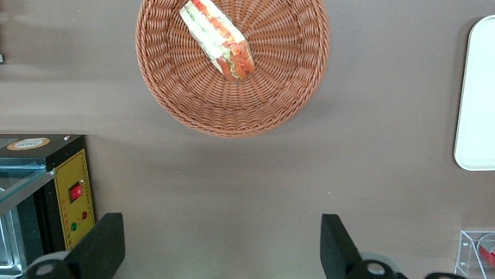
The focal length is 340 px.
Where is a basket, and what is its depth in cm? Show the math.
Pixel: (291, 85)
Edge pixels: (135, 38), (329, 38)
Size in the image = 329 - 135 = 194 px
Physical size ≈ 29.2 cm
Distance from the camera = focal length · physical size / size in the image = 340 · 29.2 / 194 = 51.2 cm
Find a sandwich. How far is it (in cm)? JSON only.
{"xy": [217, 36], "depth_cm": 44.8}
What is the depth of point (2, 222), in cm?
51.3
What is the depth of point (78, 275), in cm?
11.2
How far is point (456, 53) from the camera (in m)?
0.548
